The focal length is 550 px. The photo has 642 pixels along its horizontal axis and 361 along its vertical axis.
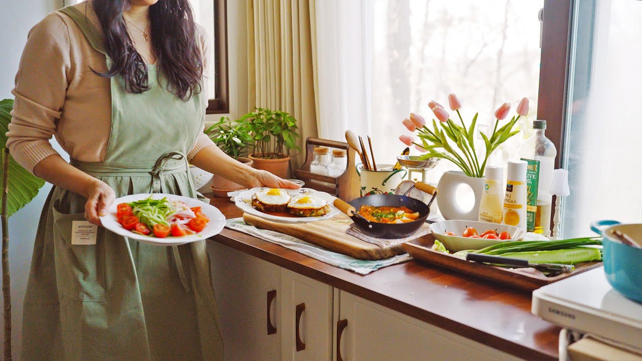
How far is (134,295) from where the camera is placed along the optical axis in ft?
5.09

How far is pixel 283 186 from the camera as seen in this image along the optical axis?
5.85 feet

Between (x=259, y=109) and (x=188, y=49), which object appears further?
(x=259, y=109)

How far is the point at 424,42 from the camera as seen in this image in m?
2.07

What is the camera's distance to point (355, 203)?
1.68m

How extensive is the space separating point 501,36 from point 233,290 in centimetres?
122

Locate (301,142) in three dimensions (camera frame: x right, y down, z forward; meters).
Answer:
(-0.09, -0.17, 2.49)

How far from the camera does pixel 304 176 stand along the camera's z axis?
226cm

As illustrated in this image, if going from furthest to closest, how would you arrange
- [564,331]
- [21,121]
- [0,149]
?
1. [0,149]
2. [21,121]
3. [564,331]

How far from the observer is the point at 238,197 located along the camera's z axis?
1.69m

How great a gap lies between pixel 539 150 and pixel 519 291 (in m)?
0.56

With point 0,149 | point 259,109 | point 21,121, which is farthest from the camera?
point 259,109

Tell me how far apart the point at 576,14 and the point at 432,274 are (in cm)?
93

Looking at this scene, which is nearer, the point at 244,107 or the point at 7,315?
the point at 7,315

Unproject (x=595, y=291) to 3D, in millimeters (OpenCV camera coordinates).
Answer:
(510, 206, 1024)

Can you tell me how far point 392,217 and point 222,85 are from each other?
58.6 inches

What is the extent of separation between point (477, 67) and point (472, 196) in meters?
0.46

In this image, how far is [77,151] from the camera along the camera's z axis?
60.2 inches

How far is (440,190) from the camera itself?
1747 millimetres

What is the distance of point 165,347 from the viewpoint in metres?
1.69

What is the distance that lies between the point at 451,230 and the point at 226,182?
1.03 metres

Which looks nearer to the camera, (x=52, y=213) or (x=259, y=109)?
(x=52, y=213)

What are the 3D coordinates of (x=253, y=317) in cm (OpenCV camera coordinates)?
(-21, 42, 171)
